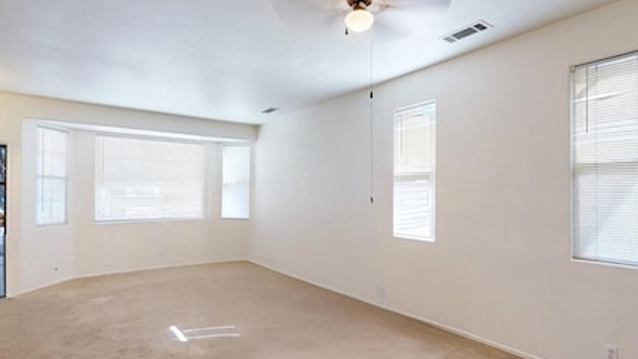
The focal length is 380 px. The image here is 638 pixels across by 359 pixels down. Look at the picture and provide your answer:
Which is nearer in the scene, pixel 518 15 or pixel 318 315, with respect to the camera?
pixel 518 15

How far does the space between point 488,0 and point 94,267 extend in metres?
6.57

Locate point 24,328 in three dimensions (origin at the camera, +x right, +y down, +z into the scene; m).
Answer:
(-2.89, 1.47, 3.82)

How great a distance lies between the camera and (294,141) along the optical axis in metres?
6.26

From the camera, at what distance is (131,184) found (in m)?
6.73

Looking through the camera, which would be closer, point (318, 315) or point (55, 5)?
point (55, 5)

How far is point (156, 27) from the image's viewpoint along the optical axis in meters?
3.06

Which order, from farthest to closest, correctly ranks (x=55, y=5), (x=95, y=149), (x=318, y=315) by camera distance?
(x=95, y=149), (x=318, y=315), (x=55, y=5)

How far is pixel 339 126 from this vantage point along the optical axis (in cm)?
528

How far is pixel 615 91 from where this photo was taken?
8.72 ft

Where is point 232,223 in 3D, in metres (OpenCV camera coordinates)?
(-1.70, 0.87, 7.58)

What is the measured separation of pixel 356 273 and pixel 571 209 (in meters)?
2.69

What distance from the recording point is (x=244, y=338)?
3534mm

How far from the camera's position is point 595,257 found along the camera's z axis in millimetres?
2705

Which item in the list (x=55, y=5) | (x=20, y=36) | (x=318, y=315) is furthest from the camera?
(x=318, y=315)

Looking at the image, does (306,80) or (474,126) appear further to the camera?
(306,80)

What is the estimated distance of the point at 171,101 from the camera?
5498mm

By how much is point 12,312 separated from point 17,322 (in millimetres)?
478

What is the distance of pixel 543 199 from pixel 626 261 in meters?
0.67

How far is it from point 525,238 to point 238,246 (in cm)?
567

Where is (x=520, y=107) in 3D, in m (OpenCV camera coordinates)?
(1.68, -0.59, 3.15)

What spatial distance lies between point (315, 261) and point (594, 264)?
12.1 feet

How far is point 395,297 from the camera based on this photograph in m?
4.28
